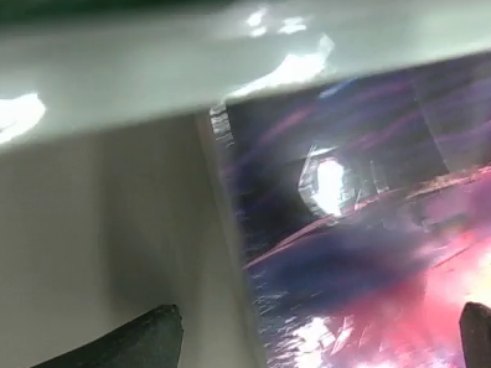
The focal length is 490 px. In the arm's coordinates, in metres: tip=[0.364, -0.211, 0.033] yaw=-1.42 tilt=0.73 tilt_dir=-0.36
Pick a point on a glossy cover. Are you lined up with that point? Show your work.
Glossy cover: pixel (397, 197)
Where the gripper would land, going straight down: (318, 315)
Error right in the picture ~ 0.026 m
Error up in the picture ~ 0.036 m
Picture right, in the arm's axes = (cos(yaw), sin(yaw)) = (cos(-1.42), sin(-1.42)) = (0.150, -0.989)
Picture up, in the arm's axes = (-sin(yaw), cos(yaw)) = (0.989, 0.150)
Move = error right * picture right + error up * picture up = 0.026 * (0.150, -0.989) + 0.036 * (0.989, 0.150) = (0.040, -0.020) m
New position = tip + move = (0.364, -0.211) + (0.040, -0.020) = (0.404, -0.231) m
Distance to move = sqrt(0.040**2 + (-0.020)**2) = 0.045 m
Lined up (within 0.02 m)? 0.045 >= 0.02, so no
